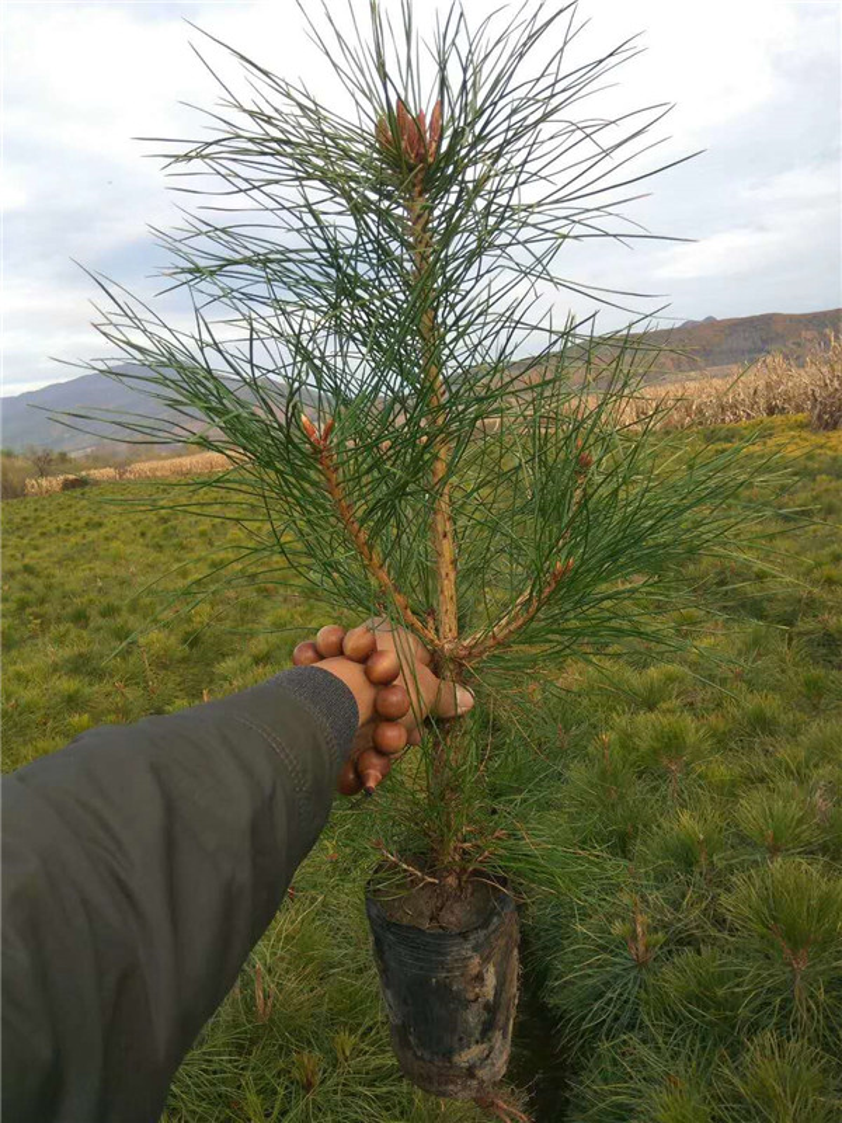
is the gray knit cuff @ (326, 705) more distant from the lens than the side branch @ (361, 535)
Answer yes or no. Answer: No
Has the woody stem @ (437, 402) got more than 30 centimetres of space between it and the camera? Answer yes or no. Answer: Yes
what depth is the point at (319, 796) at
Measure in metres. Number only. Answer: 0.582
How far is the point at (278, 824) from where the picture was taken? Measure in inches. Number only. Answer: 21.5
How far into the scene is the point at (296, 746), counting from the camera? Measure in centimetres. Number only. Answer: 57.2
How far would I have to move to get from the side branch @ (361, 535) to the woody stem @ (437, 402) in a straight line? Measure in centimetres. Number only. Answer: 11.9
